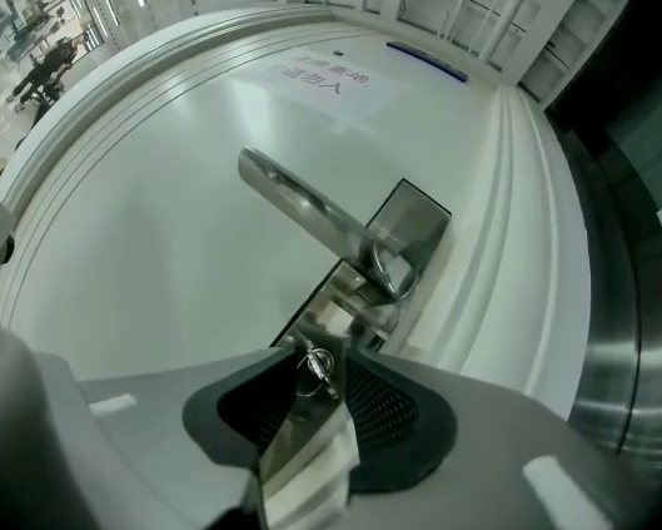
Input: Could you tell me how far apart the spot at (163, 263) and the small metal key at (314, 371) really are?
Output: About 17.0 cm
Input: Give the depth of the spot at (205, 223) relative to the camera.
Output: About 16.3 cm
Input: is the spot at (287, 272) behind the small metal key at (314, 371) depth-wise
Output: Yes
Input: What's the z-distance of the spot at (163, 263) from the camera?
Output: About 14.7 cm
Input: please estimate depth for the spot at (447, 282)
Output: About 15.5 cm
